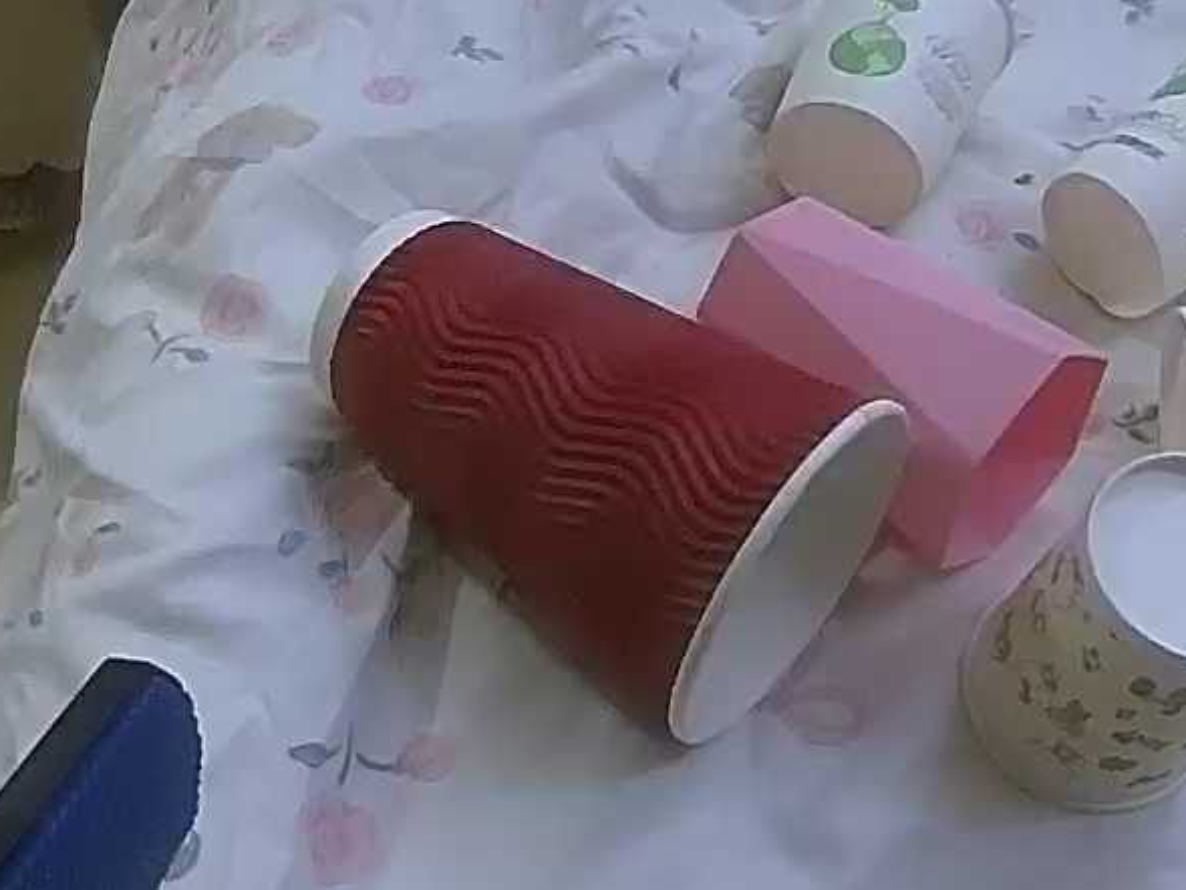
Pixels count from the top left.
(1) If detections are sorted by top-left-origin y in descending order, which comes first, the red ribbed cup near <673, 496> or the patterned cream cup near <1098, 679>?
Solution: The patterned cream cup.
(2) Suppose the patterned cream cup near <1098, 679> gets towed away from the red ribbed cup near <673, 496>. Which side of the patterned cream cup near <1098, 679> is at the front, right or left?
Solution: Right.
(3) Which side of the red ribbed cup near <673, 496>, right or left as the camera sees it, would you poke so that it slides closer to the patterned cream cup near <1098, 679>?
Solution: Left.
